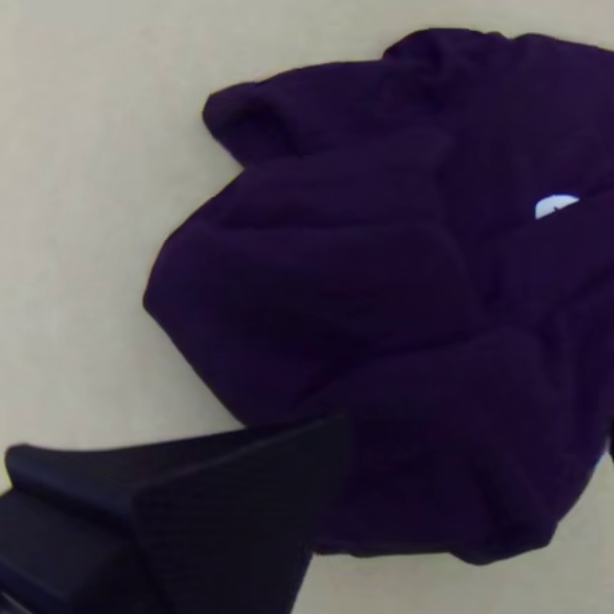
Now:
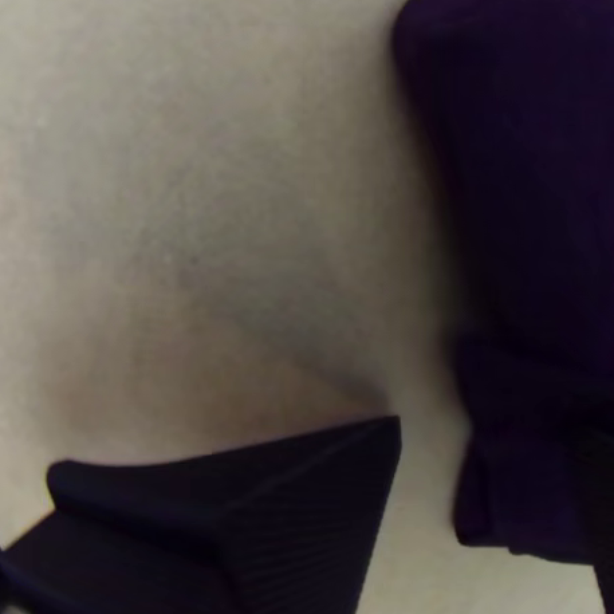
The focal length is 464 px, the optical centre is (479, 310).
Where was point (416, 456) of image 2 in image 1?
hidden
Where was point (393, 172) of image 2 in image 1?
[182, 355]
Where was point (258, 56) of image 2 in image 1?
[109, 328]
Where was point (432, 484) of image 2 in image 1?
hidden
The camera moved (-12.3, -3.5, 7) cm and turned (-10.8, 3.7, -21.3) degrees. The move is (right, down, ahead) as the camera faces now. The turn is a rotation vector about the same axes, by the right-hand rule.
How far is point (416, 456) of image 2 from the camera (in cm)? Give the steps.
Same point in image 1: hidden, so can't triangulate
Depth ≈ 12.9 cm
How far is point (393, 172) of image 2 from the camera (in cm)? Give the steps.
Same point in image 1: (182, 355)
Lens distortion: too large to triangulate
Depth ≈ 10.0 cm
